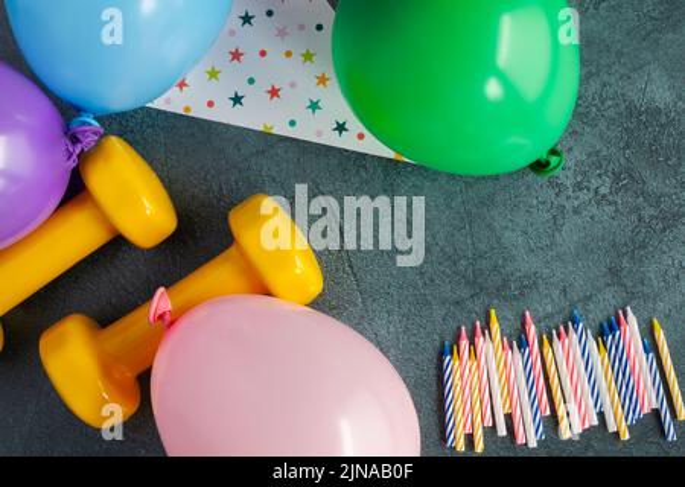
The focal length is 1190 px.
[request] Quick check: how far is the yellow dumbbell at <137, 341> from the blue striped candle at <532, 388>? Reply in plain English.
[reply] approx 9.1 inches
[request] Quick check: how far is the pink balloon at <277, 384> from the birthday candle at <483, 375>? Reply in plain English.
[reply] approx 7.0 inches
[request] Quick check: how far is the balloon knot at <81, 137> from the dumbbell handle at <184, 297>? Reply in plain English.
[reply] approx 4.2 inches
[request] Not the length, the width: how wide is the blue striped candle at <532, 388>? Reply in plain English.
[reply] 0.2 inches, roughly.
